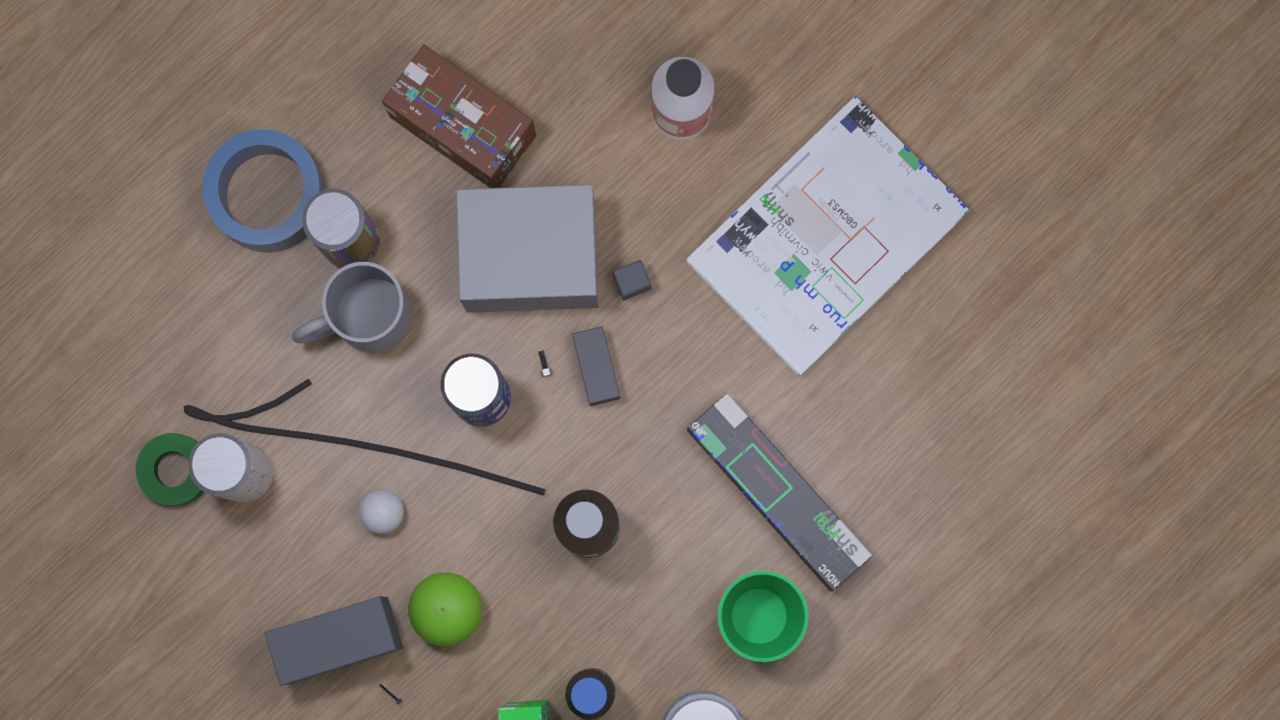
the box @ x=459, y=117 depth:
2.23 m
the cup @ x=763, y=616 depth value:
2.25 m
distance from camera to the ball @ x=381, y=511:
2.23 m
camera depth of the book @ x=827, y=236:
2.27 m
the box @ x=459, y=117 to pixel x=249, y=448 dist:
0.34 m
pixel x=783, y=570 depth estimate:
2.26 m
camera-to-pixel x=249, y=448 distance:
2.16 m
